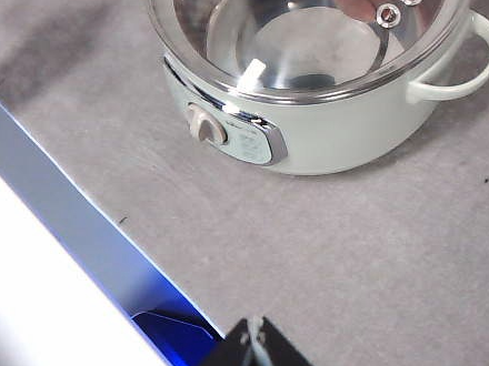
(1) Let me know the length of the knob at (x=205, y=128). Answer in centimetres.
Solution: 3.8 cm.
(2) Need depth of the pot from the camera. Answer in centimetres.
Solution: 44.8 cm.
(3) Now determine: the knob at (x=205, y=128) or the lid, which is farther from the camera?
Solution: The lid.
